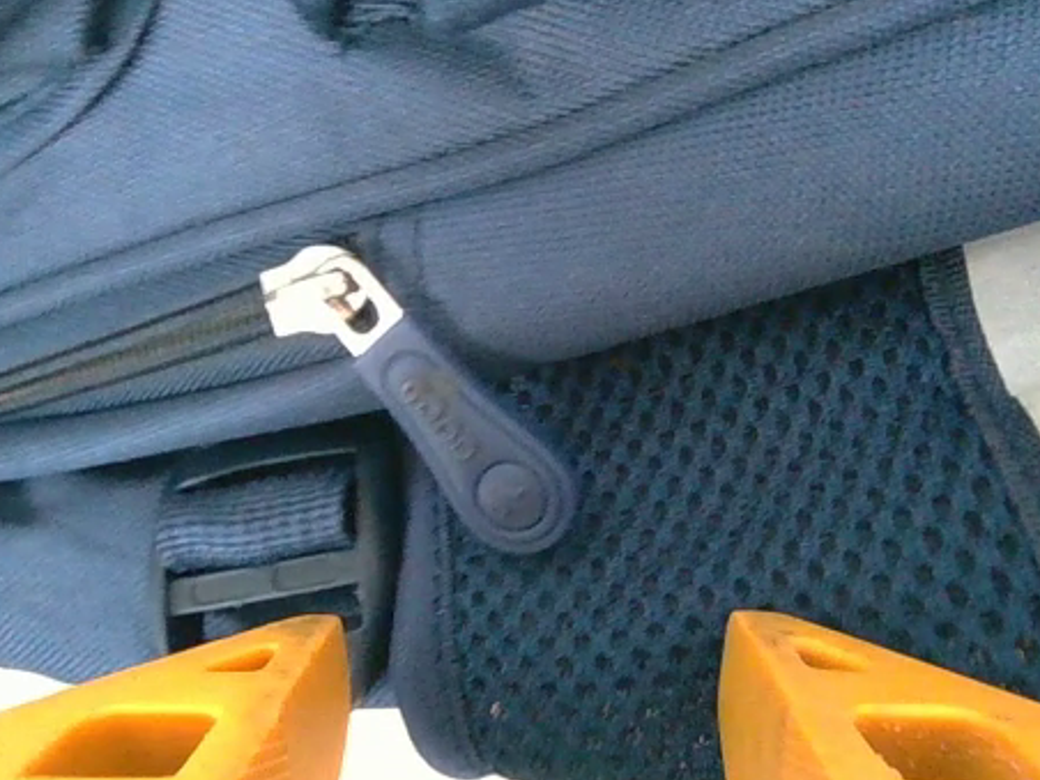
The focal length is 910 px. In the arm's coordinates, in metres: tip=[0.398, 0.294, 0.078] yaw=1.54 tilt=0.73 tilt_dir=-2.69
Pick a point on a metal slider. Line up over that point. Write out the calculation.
Metal slider: at (318, 293)
Where the gripper would land: (569, 642)
Error right in the picture ≈ -0.022 m
Error up in the picture ≈ 0.038 m
Picture right, in the arm's axes = (cos(yaw), sin(yaw)) = (cos(1.54), sin(1.54)) = (0.031, 1.000)
Picture up, in the arm's axes = (-sin(yaw), cos(yaw)) = (-1.000, 0.031)
Move = error right × picture right + error up × picture up = -0.022 × (0.031, 1.000) + 0.038 × (-1.000, 0.031) = (-0.039, -0.021) m
Goal = tip + move = (0.398, 0.294) + (-0.039, -0.021) = (0.359, 0.273) m
Distance to move = √((-0.039)² + (-0.021)²) = 0.044 m
Lined up to begin with (within 0.02 m)? 0.044 ≥ 0.02, so no
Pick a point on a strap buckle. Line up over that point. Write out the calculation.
Strap buckle: at (263, 569)
Where the gripper would land: (569, 642)
Error right in the picture ≈ -0.039 m
Error up in the picture ≈ 0.007 m
Picture right, in the arm's axes = (cos(yaw), sin(yaw)) = (cos(1.54), sin(1.54)) = (0.031, 1.000)
Picture up, in the arm's axes = (-sin(yaw), cos(yaw)) = (-1.000, 0.031)
Move = error right × picture right + error up × picture up = -0.039 × (0.031, 1.000) + 0.007 × (-1.000, 0.031) = (-0.008, -0.039) m
Goal = tip + move = (0.398, 0.294) + (-0.008, -0.039) = (0.390, 0.255) m
Distance to move = √((-0.008)² + (-0.039)²) = 0.040 m
Lined up to begin with (within 0.02 m)? 0.040 ≥ 0.02, so no
